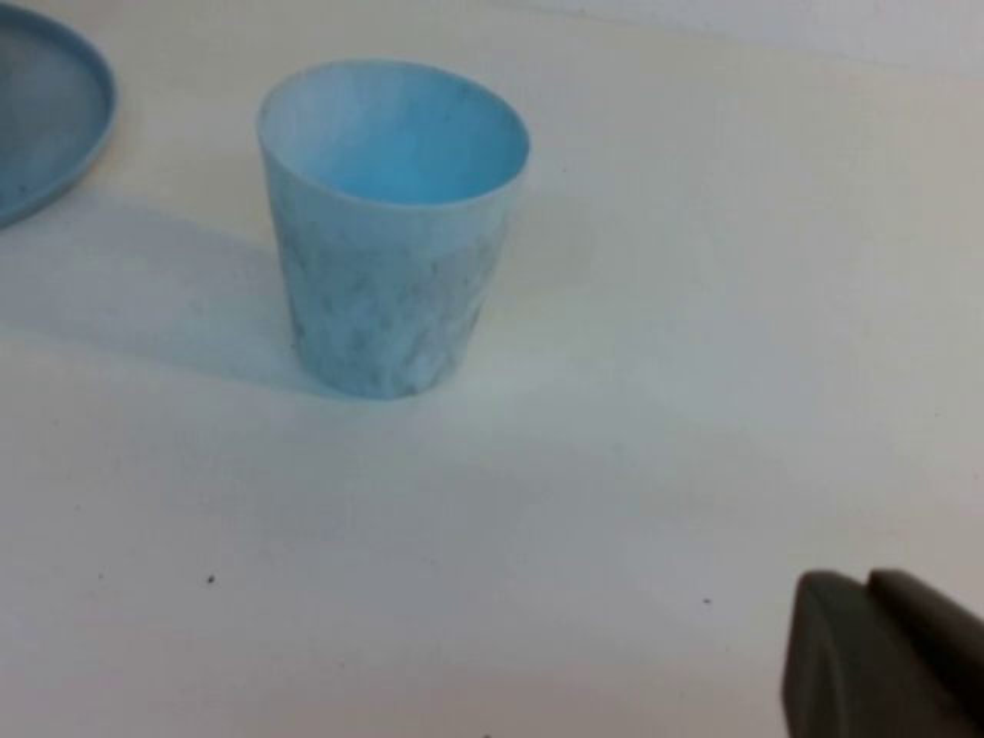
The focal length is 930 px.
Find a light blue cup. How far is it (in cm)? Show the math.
Position in the image: (394, 160)
Opposite edges: (381, 62), (435, 382)
Size in pixels = √((435 - 381)² + (382 - 62)²) = 325 px
Real size ≈ 9.7 cm
Distance from the camera = focal length · real size / size in pixels = 930 · 9.7 / 325 = 27.8 cm
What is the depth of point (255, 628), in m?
0.242
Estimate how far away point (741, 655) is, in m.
0.258
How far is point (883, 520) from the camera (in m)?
0.297
